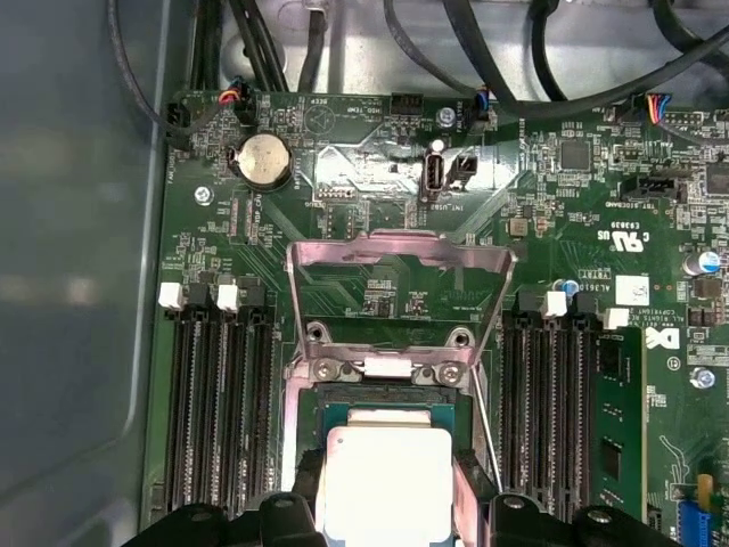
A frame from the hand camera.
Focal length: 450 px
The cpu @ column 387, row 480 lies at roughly 14.8 centimetres from the camera.
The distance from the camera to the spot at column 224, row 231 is 17.8 centimetres.
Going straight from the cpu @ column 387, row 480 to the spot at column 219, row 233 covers 11.1 centimetres.
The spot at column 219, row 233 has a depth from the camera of 17.8 centimetres.
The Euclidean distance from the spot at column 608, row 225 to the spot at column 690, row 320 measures 4.8 centimetres.
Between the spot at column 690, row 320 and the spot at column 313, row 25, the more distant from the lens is the spot at column 313, row 25.
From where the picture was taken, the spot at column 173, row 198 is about 17.9 centimetres away.
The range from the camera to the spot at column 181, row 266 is 17.7 centimetres.
